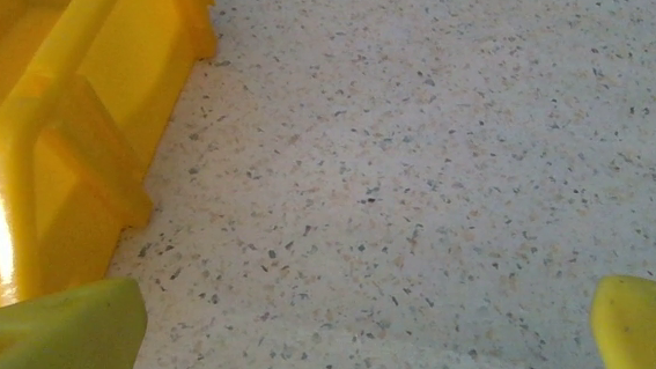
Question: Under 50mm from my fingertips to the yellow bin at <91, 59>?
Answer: no

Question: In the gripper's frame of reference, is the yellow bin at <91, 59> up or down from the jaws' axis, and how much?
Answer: 30mm up

